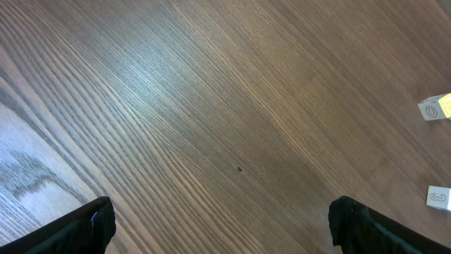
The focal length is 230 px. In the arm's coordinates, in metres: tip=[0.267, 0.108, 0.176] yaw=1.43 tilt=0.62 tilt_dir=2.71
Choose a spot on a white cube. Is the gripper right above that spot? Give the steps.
White cube: at (437, 201)
Going straight down, the gripper lands at: (194, 175)
Gap right in the picture: about 0.355 m
Gap up in the picture: about -0.040 m
Picture right, in the arm's axes = (cos(yaw), sin(yaw)) = (cos(1.43), sin(1.43)) = (0.140, 0.990)
Picture up, in the arm's axes = (-sin(yaw), cos(yaw)) = (-0.990, 0.140)
Move = gap right * picture right + gap up * picture up = 0.355 * (0.140, 0.990) + (-0.040) * (-0.990, 0.140) = (0.089, 0.346) m
Goal = tip + move = (0.267, 0.108) + (0.089, 0.346) = (0.356, 0.454) m
Length of the move = sqrt(0.089^2 + 0.346^2) = 0.357 m
Lined up (within 0.02 m)? 0.357 >= 0.02, so no
